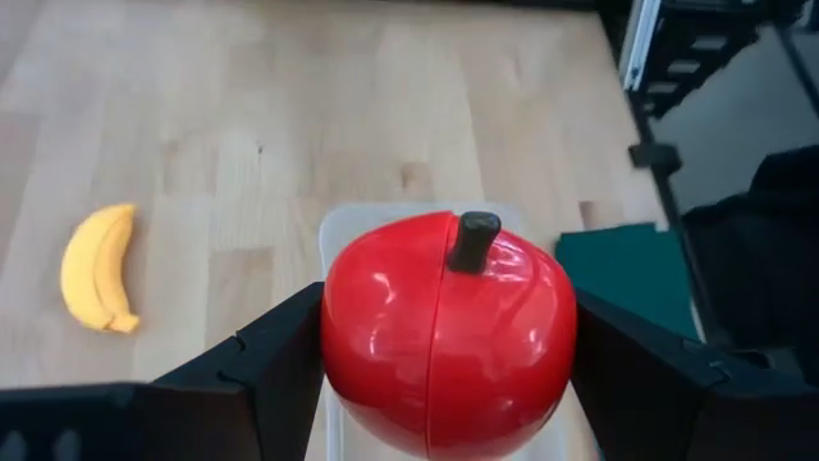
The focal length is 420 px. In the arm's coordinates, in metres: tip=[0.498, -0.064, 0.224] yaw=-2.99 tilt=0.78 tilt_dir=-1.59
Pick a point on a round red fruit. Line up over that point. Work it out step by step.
Round red fruit: at (442, 334)
Where the gripper would land: (451, 306)
Gap right in the picture: about -0.010 m
Gap up in the picture: about -0.014 m
Picture right, in the arm's axes = (cos(yaw), sin(yaw)) = (cos(-2.99), sin(-2.99)) = (-0.989, -0.151)
Picture up, in the arm's axes = (-sin(yaw), cos(yaw)) = (0.151, -0.989)
Move = gap right * picture right + gap up * picture up = -0.010 * (-0.989, -0.151) + (-0.014) * (0.151, -0.989) = (0.008, 0.015) m
New position = tip + move = (0.498, -0.064) + (0.008, 0.015) = (0.506, -0.049) m
Distance to move = sqrt(0.008^2 + 0.015^2) = 0.017 m
Lined up to begin with (within 0.02 m)? 0.017 < 0.02, so yes
